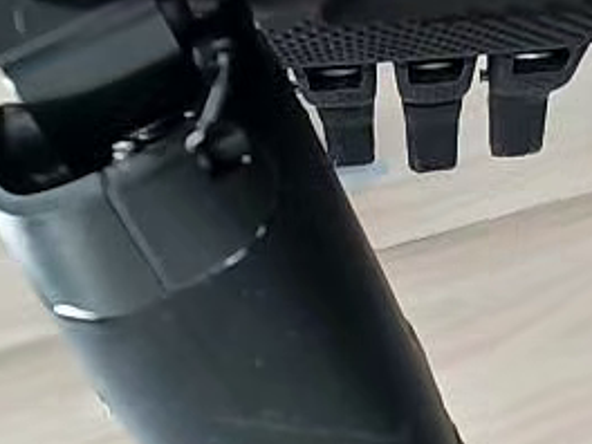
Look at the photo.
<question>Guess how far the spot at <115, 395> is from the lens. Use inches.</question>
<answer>2.5 inches or so.</answer>
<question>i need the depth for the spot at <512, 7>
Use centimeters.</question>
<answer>It's roughly 6.5 centimeters from the lens.</answer>
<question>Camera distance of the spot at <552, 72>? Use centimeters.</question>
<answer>Maybe 11.5 centimeters.</answer>
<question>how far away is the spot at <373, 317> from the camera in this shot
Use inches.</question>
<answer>That's 2.6 inches.</answer>
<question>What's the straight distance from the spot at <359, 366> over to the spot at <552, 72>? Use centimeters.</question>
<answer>About 7.5 centimeters apart.</answer>
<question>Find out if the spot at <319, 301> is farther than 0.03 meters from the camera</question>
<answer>yes</answer>
